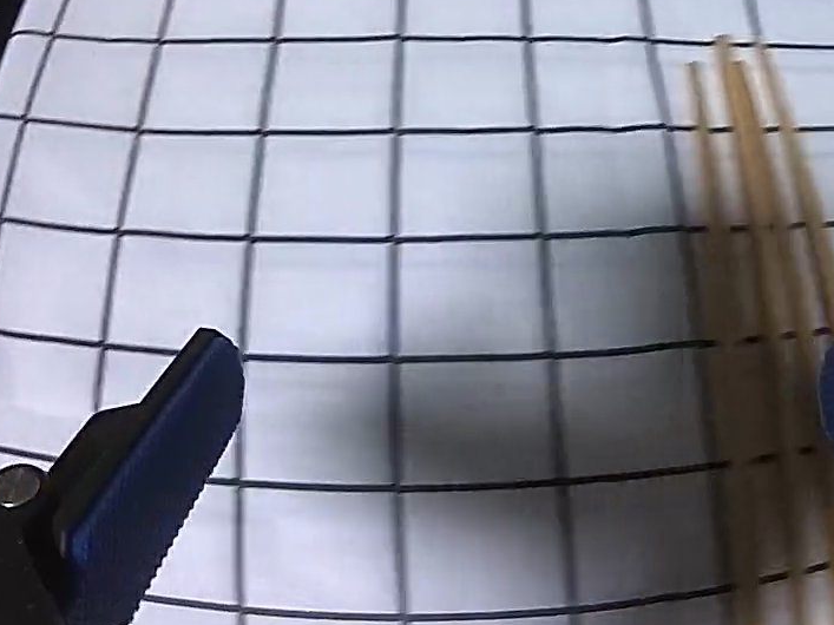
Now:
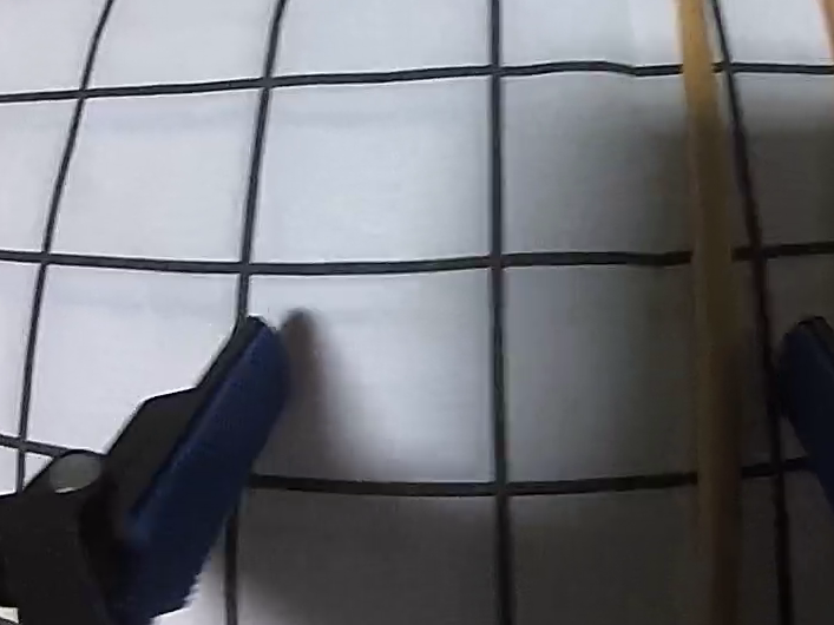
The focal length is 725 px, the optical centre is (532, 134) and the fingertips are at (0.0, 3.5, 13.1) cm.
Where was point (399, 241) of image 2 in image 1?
[477, 233]
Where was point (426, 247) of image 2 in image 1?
[490, 248]
